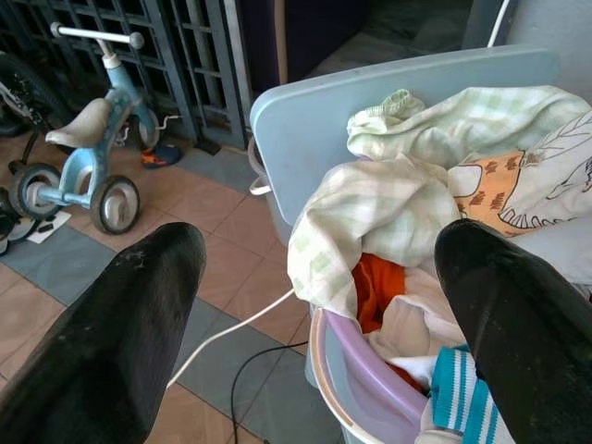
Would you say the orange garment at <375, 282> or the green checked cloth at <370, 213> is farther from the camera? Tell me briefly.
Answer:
Farther: the orange garment
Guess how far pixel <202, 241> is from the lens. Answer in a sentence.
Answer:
It's roughly 0.105 meters from the lens.
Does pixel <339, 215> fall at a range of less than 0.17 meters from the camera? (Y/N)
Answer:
N.
